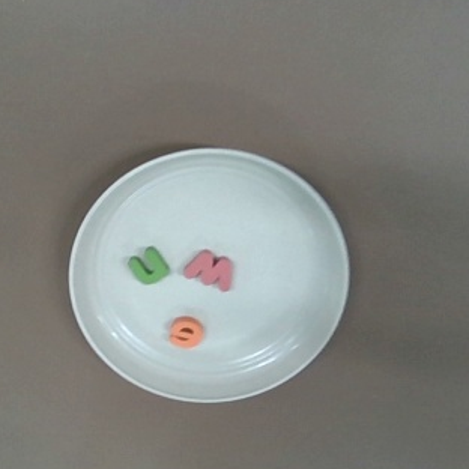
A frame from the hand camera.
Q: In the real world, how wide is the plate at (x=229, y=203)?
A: 7.8 in
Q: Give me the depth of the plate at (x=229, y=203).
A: 16.1 in
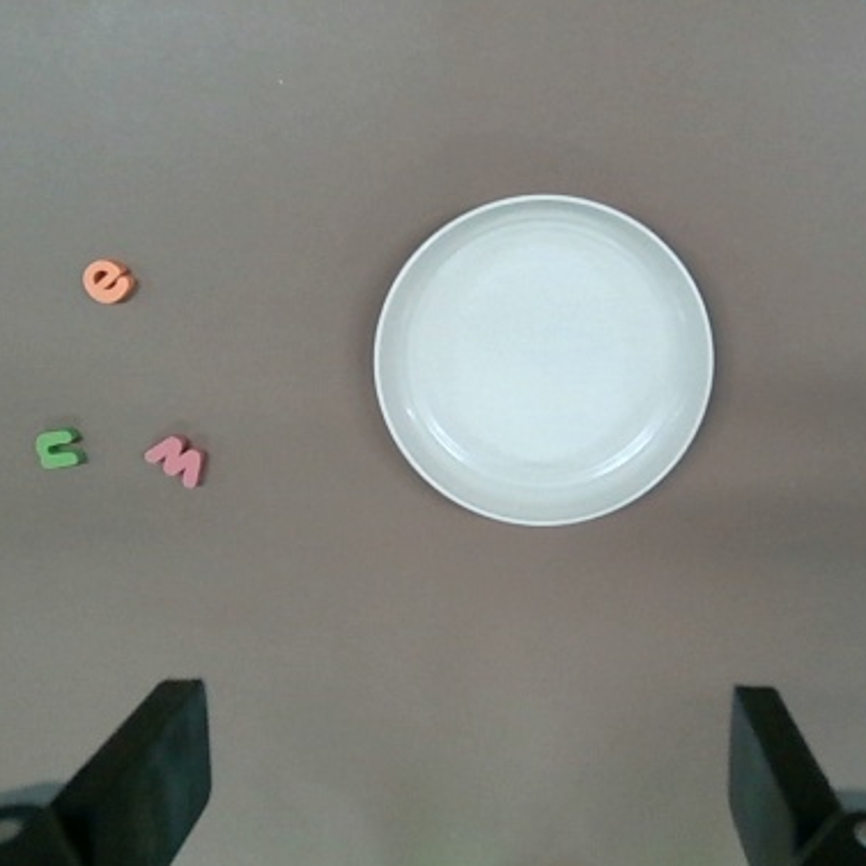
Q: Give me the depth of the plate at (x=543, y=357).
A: 21.3 in
